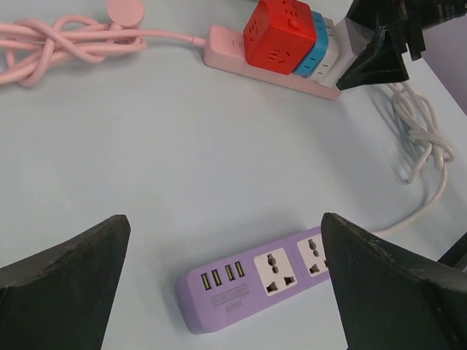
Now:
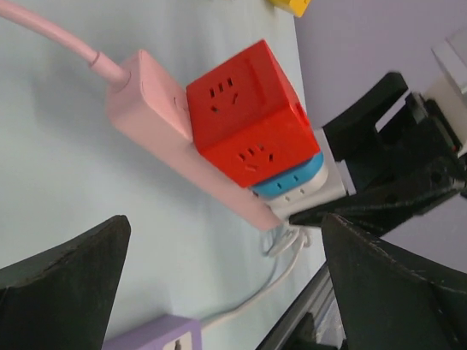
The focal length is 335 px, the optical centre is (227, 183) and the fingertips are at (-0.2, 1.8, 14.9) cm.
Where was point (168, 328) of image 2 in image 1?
[301, 231]
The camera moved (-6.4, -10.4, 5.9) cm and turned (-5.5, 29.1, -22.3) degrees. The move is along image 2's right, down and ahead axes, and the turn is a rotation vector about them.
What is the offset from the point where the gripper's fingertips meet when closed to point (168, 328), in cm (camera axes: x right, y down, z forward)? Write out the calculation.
In image 1: (301, 231)
Lens distortion: small
With the camera's turn undone = (301, 231) rotated by (5.5, -29.1, 22.3) degrees = (113, 191)
Parallax in y = 191 - 328 = -137 px
Pixels from centre = 191 - 183 = 8 px
Depth = (focal length * move down - pixels from centre * move ahead) / parallax = (335 * (-10.4) - 8 * 5.9) / (-137) = (-3484 - 47.2) / (-137) = -3531.2 / (-137) = 25.8 cm
Right of the camera = (x - centre x) * depth / focal length = (168 - 227) * 25.8 / 335 = -4.5 cm
Down from the camera = (y - centre y) * depth / focal length = (328 - 183) * 25.8 / 335 = 11.2 cm
Offset = (right, down, depth) - fingertips = (-4.5, 11.2, 25.8) - (-0.2, 1.8, 14.9) = (-4.3, 9.4, 10.9) cm
Between the fingers? no
